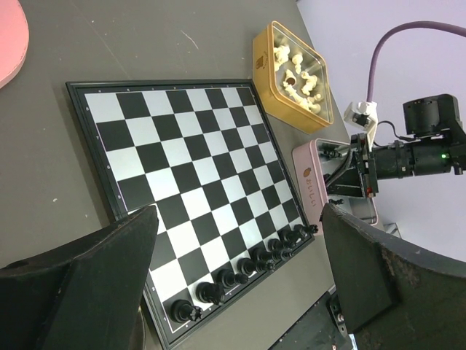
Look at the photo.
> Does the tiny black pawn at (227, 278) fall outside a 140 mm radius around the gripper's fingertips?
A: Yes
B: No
A
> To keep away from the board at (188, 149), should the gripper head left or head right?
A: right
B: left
A
